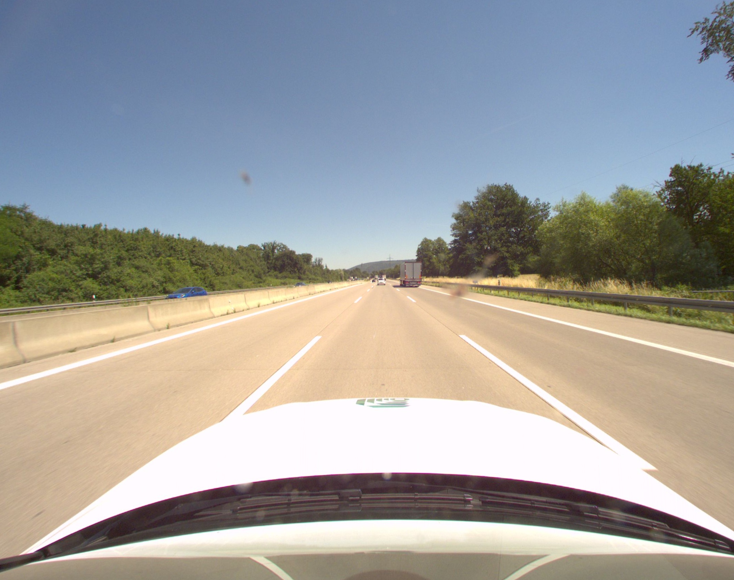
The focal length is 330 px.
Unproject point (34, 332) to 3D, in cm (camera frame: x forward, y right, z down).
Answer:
(690, -667, 82)

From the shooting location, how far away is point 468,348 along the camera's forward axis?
691cm

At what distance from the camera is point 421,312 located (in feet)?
45.2

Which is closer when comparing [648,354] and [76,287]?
[648,354]

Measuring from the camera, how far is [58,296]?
3162 cm

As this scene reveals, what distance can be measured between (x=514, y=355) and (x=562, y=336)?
8.92 feet

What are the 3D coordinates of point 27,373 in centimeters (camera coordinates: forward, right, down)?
(579, -567, 137)

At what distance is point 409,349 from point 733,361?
5.57m

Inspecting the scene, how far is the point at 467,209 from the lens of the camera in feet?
222

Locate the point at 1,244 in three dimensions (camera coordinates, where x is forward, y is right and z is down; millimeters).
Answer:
(33066, -35499, -4452)

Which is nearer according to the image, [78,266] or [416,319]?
[416,319]

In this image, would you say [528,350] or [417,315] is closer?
[528,350]

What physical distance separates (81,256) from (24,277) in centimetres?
512

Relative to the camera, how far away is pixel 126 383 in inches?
201

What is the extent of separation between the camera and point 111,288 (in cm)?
3728

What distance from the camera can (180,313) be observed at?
1173cm

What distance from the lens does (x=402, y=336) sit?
27.2 feet

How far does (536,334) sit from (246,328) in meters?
8.43

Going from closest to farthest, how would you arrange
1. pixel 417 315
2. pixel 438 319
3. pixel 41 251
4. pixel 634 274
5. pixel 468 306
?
pixel 438 319
pixel 417 315
pixel 468 306
pixel 634 274
pixel 41 251

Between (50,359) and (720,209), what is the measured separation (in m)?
50.1

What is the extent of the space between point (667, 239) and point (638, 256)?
18.3ft

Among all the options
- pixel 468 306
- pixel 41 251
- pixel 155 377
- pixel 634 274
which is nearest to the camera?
pixel 155 377

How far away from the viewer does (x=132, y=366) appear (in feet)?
20.4
